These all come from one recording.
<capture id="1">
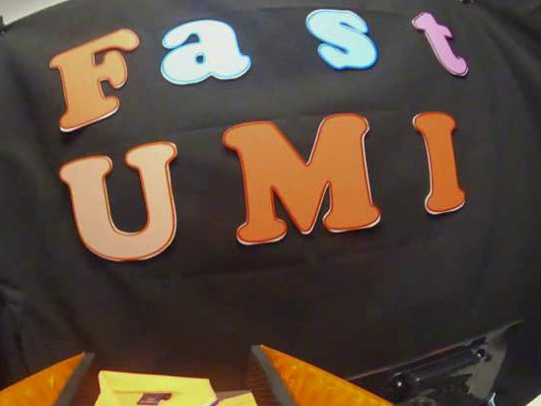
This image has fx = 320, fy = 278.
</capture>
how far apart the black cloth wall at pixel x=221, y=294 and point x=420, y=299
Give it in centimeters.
59.0
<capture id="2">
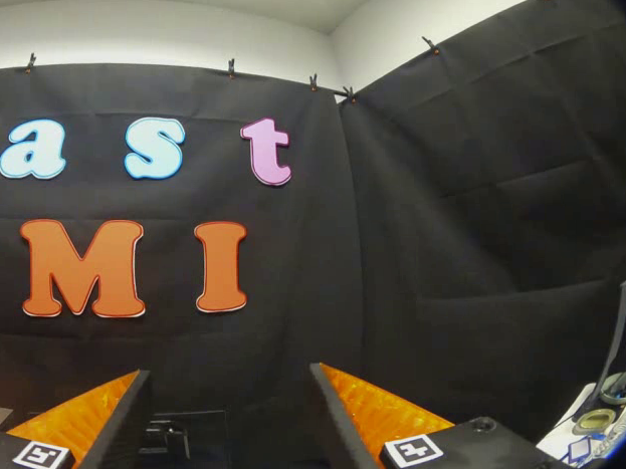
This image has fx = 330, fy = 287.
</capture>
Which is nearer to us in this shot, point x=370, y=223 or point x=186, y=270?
point x=186, y=270
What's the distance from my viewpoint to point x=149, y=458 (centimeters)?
46.0
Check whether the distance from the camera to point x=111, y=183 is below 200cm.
Yes.
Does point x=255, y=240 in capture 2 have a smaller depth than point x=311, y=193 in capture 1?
No.
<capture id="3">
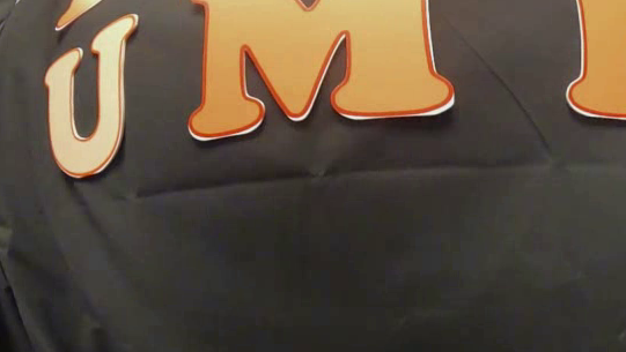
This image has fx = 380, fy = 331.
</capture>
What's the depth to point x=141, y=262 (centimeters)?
65.4
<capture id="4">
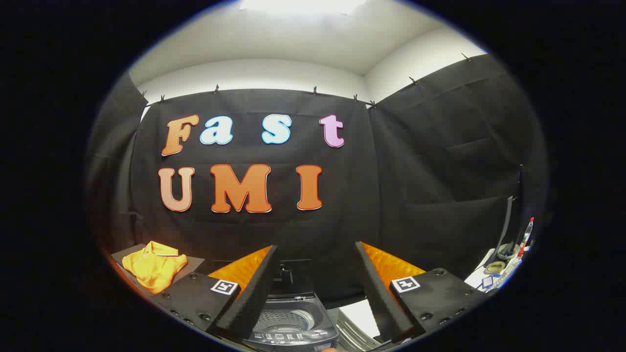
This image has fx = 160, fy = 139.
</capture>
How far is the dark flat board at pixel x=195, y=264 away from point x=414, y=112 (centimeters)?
159.4
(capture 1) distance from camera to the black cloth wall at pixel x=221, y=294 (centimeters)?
80.6
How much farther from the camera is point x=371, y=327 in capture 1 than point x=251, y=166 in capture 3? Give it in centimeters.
28.0
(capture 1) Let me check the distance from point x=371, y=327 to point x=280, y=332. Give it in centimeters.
26.7
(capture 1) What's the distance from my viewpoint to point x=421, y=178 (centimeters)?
85.2
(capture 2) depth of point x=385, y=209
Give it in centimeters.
123.1
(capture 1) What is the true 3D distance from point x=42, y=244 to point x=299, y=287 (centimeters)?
74.8
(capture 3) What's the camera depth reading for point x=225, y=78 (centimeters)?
55.3
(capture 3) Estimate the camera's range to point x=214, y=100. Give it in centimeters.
56.2
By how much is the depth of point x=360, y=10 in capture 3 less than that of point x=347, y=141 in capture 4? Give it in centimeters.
69.7
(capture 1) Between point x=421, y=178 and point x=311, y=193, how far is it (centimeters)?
33.8
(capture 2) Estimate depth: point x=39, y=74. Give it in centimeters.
80.2
